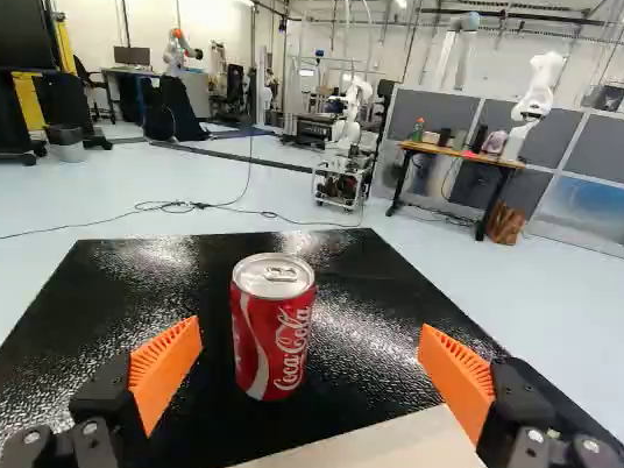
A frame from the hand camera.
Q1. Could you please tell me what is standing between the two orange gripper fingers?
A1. It is a red Coca-Cola can.

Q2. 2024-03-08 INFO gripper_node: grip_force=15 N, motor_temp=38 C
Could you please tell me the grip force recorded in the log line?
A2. The recorded grip force is 15 N.

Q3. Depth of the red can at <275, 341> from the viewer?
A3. 0.6 ft

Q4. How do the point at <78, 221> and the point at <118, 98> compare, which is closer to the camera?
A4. The point at <78, 221>

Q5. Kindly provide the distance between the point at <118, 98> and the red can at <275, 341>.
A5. 26.0 ft

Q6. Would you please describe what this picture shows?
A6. A gripper with two orange fingers is positioned around a Coca-Cola can on a black surface, with a lab containing white robot arms, desks and equipment in the background.

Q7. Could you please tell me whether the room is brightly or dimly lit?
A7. The room is brightly lit, with some glare on the shiny black surface.

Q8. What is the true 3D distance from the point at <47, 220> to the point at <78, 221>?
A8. 0.7 ft

